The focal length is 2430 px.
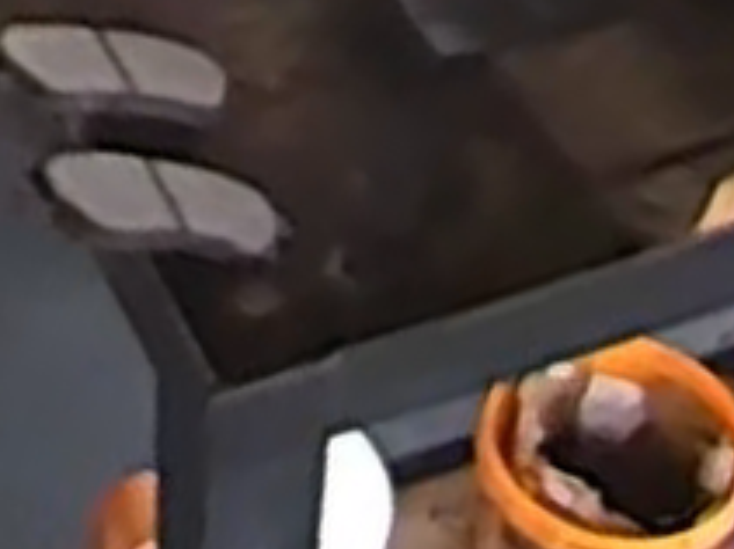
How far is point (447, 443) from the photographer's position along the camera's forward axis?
1614 millimetres

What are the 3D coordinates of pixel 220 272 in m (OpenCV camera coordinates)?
(-0.055, -0.001, 0.907)

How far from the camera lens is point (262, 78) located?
100.2 cm

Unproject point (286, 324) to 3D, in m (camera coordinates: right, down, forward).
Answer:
(-0.030, 0.019, 0.897)

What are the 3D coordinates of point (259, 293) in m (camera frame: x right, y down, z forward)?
(-0.040, 0.007, 0.905)

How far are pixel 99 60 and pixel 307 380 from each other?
164 mm

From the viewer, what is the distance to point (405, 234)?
96.1cm

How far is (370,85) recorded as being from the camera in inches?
39.77

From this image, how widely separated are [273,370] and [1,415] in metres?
0.688

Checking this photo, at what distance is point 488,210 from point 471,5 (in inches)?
3.94

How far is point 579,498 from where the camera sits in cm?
156.8

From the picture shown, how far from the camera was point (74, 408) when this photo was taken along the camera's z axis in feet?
4.993

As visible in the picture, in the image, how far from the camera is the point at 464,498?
1.618 metres

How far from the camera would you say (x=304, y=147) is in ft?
3.222

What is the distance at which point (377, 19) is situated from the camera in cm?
102.9

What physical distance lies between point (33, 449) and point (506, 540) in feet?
1.028
